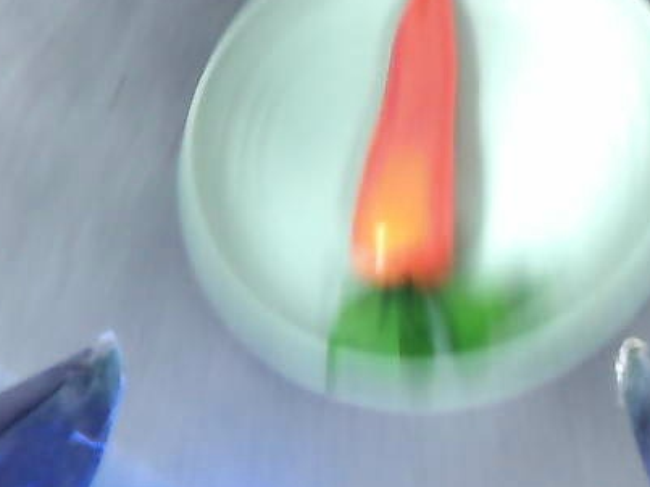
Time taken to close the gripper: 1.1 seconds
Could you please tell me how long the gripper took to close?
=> 1.1 seconds
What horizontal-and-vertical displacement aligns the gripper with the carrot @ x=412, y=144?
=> Right: 0.6 inches, up: 0.0 inches
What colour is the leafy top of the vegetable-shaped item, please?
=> The leafy top is green.
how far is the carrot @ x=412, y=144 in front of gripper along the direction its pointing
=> About 5.9 inches
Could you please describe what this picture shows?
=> A blurry view from above shows an orange-red carrot-like object with a green top in a pale round dish on a grey surface, with two gripper tips at the lower edges.
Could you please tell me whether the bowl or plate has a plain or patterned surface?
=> Plain, with no pattern
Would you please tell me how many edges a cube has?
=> A cube has twelve edges.
